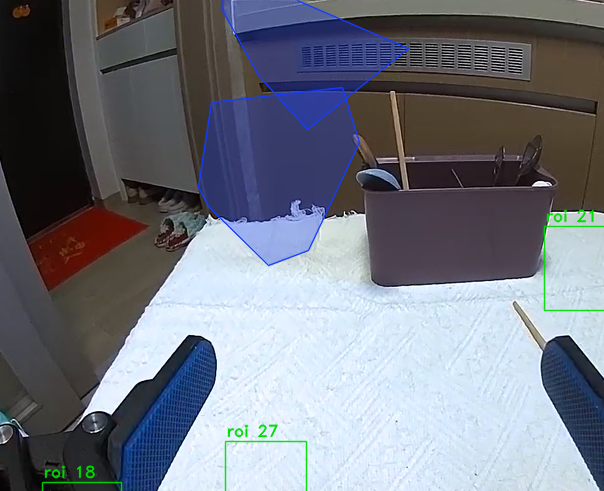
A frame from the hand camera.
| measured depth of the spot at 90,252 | 169 centimeters |
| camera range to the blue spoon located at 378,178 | 32 centimeters |
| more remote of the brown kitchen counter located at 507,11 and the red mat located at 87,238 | the red mat |
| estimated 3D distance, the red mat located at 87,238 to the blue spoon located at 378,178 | 193 centimeters |
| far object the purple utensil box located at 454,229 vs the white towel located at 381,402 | the purple utensil box |
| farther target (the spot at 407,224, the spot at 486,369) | the spot at 407,224 |
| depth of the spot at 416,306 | 35 centimeters |
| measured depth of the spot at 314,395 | 28 centimeters |
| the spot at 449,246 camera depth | 35 centimeters |
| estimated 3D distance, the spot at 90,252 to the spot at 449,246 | 179 centimeters |
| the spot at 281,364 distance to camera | 31 centimeters |
